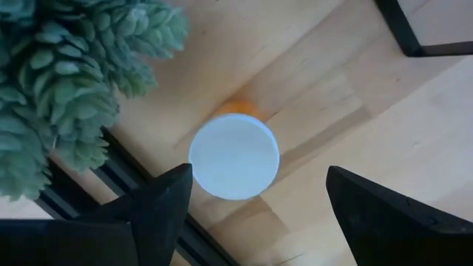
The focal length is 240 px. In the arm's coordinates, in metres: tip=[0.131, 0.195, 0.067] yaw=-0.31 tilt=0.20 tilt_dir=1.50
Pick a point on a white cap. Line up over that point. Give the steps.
White cap: pixel (233, 152)
Going straight down, the gripper lands at: (259, 171)
Error right in the image ~ -0.013 m
Error up in the image ~ 0.010 m
Image right, in the arm's axes = (cos(yaw), sin(yaw)) = (cos(-0.31), sin(-0.31)) = (0.952, -0.305)
Image up, in the arm's axes = (-sin(yaw), cos(yaw)) = (0.305, 0.952)
Move = error right * image right + error up * image up = -0.013 * (0.952, -0.305) + 0.010 * (0.305, 0.952) = (-0.009, 0.013) m
Target = tip + move = (0.131, 0.195) + (-0.009, 0.013) = (0.122, 0.208) m
Length of the move = sqrt((-0.009)**2 + 0.013**2) = 0.016 m
Lined up to begin with (within 0.02 m)? 0.016 < 0.02, so yes
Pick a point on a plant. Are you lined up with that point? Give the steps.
Plant: pixel (75, 41)
Going straight down, the gripper lands at: (259, 171)
Error right in the image ~ -0.054 m
Error up in the image ~ 0.052 m
Image right, in the arm's axes = (cos(yaw), sin(yaw)) = (cos(-0.31), sin(-0.31)) = (0.952, -0.305)
Image up, in the arm's axes = (-sin(yaw), cos(yaw)) = (0.305, 0.952)
Move = error right * image right + error up * image up = -0.054 * (0.952, -0.305) + 0.052 * (0.305, 0.952) = (-0.036, 0.066) m
Target = tip + move = (0.131, 0.195) + (-0.036, 0.066) = (0.095, 0.261) m
Length of the move = sqrt((-0.036)**2 + 0.066**2) = 0.075 m
Lined up (within 0.02 m)? 0.075 >= 0.02, so no
